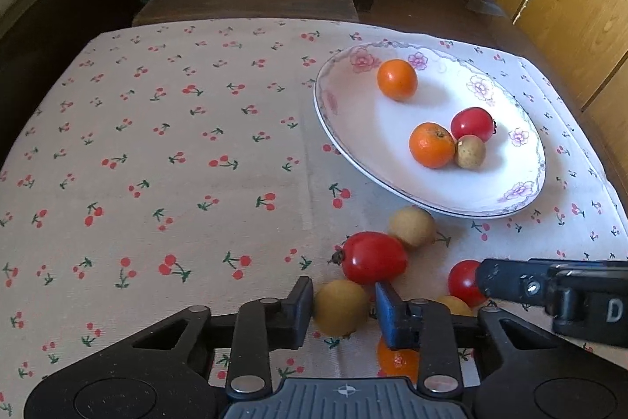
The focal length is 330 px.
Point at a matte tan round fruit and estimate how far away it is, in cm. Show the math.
Position in the image: (341, 303)
Endpoints: (341, 279), (341, 336)
Span in the image = 336 - 279 = 57 px
Actual span ≈ 2.6 cm
Distance = focal length × actual span / span in the image = 330 × 2.6 / 57 = 15.1 cm
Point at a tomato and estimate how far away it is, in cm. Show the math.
Position in the image: (370, 256)
Endpoints: (350, 236), (392, 278)
Span in the image = √((392 - 350)² + (278 - 236)²) = 59 px
Actual span ≈ 3.1 cm
Distance = focal length × actual span / span in the image = 330 × 3.1 / 59 = 17.3 cm
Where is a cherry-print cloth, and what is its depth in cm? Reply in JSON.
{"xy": [178, 173], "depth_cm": 19.2}
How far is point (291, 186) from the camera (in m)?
0.206
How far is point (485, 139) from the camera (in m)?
0.239
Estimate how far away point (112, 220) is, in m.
0.163
